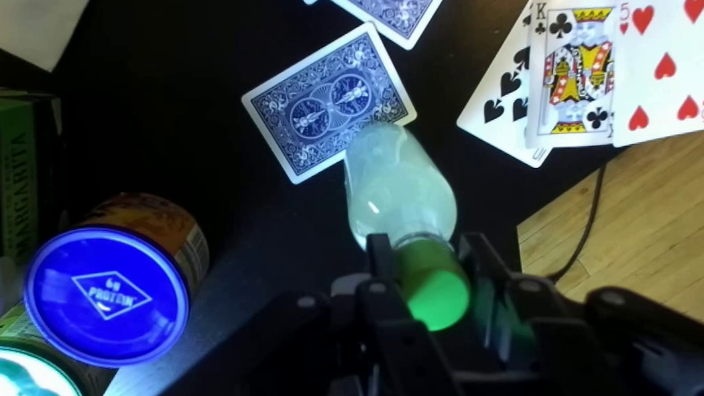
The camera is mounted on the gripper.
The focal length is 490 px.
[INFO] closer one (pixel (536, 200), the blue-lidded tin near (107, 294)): The blue-lidded tin near (107, 294)
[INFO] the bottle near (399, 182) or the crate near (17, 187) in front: The bottle
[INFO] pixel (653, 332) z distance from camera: 4.3 inches
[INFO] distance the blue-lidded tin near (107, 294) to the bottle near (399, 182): 6.9 inches
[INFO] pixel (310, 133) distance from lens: 11.8 inches
